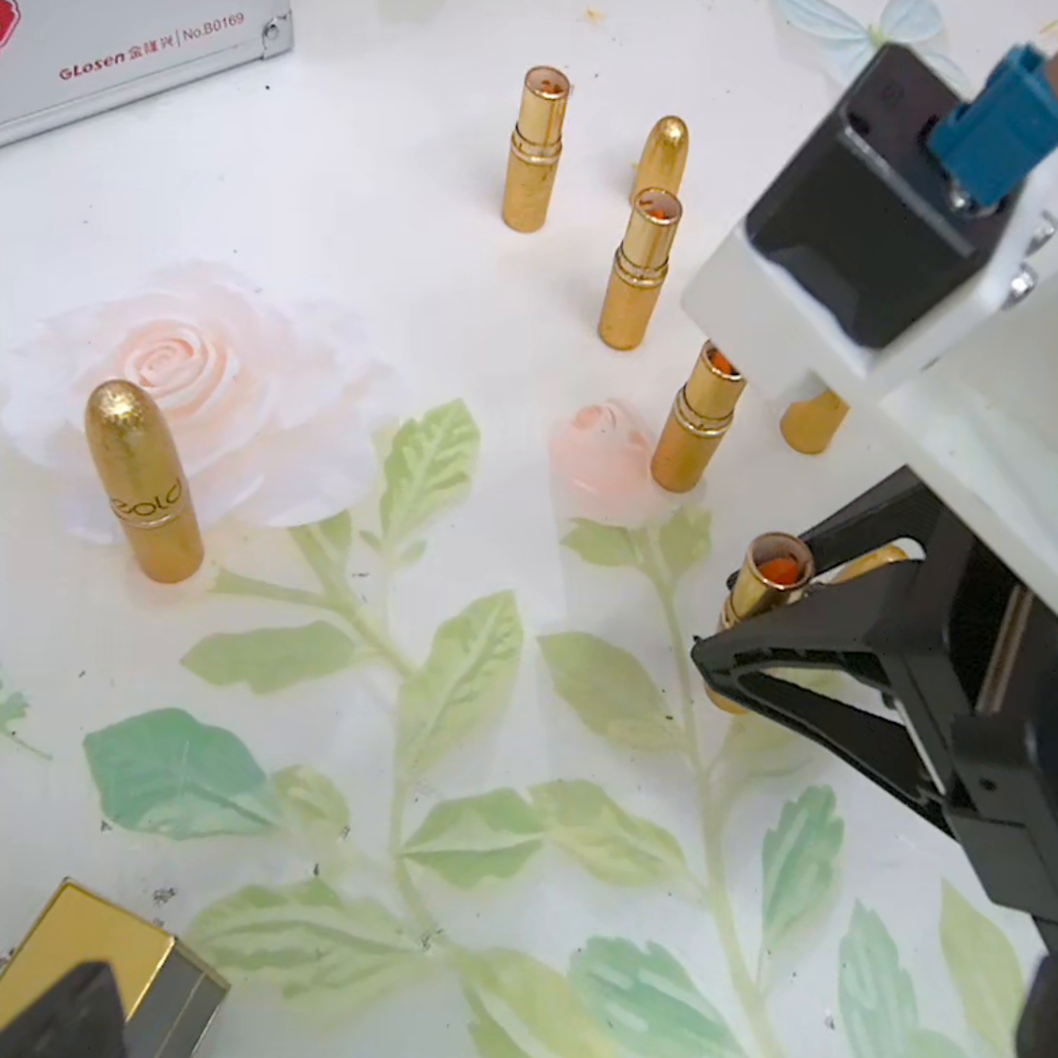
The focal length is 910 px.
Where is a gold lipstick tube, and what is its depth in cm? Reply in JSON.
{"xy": [644, 247], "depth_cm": 31.4}
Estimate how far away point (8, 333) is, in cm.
30.5
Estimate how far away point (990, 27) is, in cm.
53.0
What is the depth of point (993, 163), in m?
0.133
